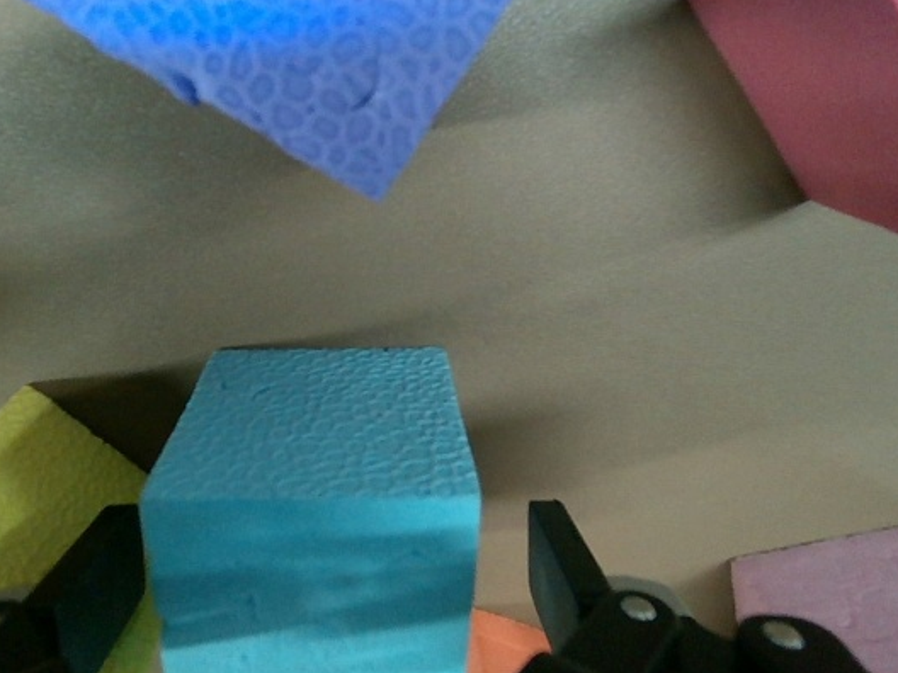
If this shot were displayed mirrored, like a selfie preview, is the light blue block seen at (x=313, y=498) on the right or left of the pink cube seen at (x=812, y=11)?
Right.
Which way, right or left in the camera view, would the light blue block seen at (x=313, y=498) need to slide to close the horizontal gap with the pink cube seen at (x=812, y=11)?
Right.
